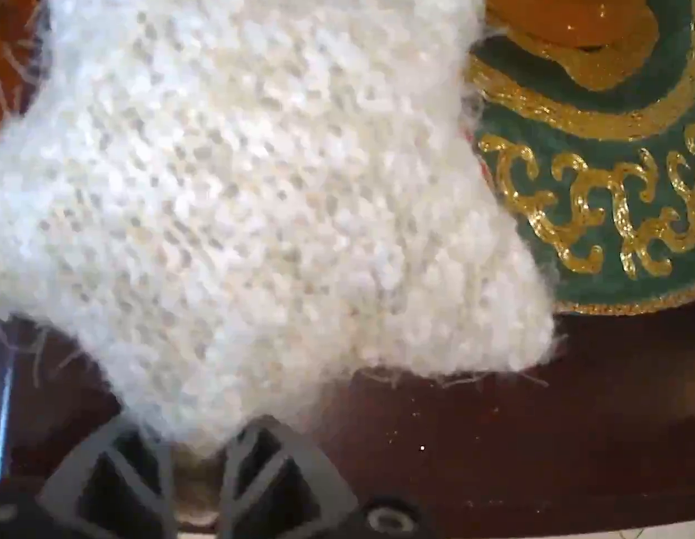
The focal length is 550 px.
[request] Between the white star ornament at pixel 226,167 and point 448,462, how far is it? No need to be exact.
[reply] Roughly 10 centimeters in a straight line.
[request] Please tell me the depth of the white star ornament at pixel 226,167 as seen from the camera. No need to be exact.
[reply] 7 centimeters.
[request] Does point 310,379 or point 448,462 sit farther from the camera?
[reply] Point 448,462, by depth.
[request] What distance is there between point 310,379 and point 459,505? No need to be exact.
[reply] Looks like 7 centimeters.
